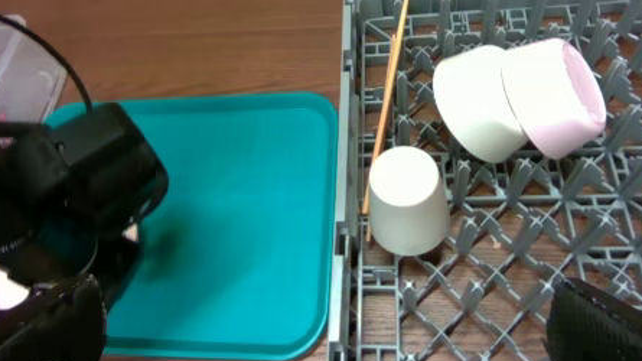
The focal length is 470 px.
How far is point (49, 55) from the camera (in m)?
0.664
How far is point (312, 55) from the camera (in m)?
0.634
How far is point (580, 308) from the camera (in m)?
0.084
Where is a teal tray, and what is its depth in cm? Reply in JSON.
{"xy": [224, 298], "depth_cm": 48.0}
